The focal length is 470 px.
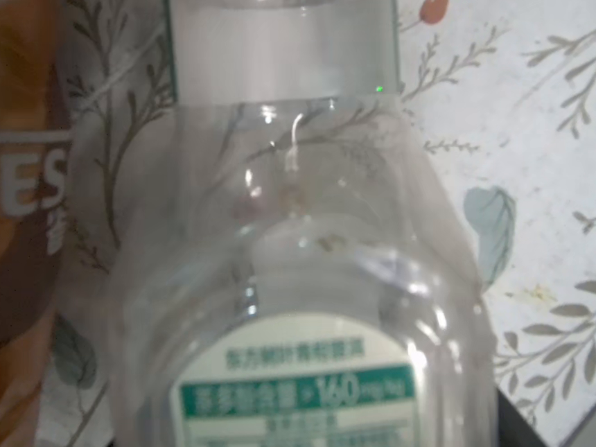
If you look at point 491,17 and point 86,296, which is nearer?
point 491,17

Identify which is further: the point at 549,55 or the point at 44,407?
the point at 44,407

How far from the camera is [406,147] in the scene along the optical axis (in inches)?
4.23

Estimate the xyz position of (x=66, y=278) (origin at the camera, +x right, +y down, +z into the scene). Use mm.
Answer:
(-56, 11, 122)

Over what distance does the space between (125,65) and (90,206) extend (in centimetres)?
3.3

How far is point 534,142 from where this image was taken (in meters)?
0.110

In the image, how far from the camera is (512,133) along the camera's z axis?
11.0 centimetres

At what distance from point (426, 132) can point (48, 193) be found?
8.0 centimetres

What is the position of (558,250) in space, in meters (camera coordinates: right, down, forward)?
(0.068, 0.006, 0.120)

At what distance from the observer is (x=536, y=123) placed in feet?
0.357

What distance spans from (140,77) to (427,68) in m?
0.066

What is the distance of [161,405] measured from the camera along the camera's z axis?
6.6cm

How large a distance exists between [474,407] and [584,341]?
7.6 cm

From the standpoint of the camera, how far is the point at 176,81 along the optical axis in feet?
0.338

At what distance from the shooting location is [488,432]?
77 mm

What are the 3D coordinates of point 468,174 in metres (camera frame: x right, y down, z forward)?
(0.042, -0.012, 0.113)

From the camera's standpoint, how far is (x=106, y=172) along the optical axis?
11.2 centimetres

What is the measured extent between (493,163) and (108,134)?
0.093 m

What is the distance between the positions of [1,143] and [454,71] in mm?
90

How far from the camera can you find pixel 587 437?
0.141m

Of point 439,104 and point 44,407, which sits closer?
point 439,104
